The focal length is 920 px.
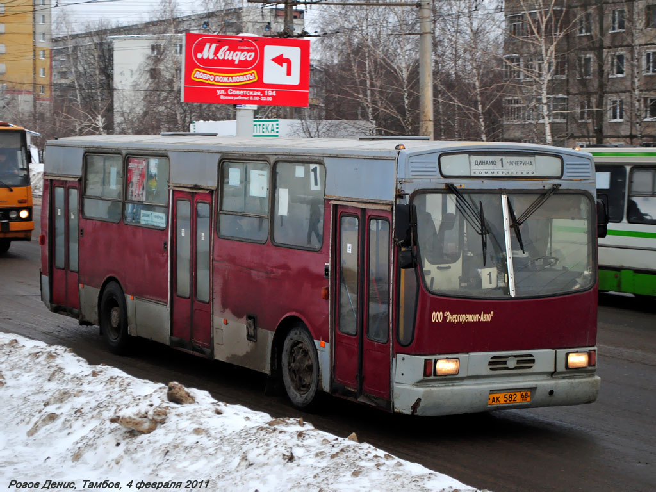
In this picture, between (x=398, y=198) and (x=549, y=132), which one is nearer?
(x=398, y=198)

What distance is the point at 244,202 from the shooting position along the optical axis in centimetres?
964

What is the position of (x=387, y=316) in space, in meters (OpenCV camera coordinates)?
(0.49, 0.57, 7.54)

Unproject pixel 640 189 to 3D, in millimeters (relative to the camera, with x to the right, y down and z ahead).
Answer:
(5396, -966, 15906)

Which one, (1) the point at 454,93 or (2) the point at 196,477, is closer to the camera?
(2) the point at 196,477

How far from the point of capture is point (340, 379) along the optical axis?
813 cm

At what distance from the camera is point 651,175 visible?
1577cm

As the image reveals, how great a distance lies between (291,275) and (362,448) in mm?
2978

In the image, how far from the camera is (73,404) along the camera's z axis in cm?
755

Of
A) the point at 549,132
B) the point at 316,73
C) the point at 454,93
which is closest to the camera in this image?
the point at 549,132

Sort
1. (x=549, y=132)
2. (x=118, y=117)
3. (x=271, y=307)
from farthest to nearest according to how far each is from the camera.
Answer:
1. (x=118, y=117)
2. (x=549, y=132)
3. (x=271, y=307)

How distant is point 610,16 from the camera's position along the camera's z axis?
37000 millimetres

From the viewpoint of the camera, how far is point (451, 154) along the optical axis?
297 inches

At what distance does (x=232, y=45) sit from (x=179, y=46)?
111 feet

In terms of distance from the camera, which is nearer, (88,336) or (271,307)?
(271,307)

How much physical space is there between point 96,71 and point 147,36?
1749cm

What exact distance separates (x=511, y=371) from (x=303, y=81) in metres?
21.8

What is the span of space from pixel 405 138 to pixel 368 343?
245 cm

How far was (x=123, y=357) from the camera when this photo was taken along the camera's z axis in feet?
38.5

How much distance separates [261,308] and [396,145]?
246 centimetres

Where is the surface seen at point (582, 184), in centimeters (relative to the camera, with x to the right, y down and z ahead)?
(223, -53, 806)

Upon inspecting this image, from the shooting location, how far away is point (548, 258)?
7.77 m

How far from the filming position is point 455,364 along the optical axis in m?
7.39
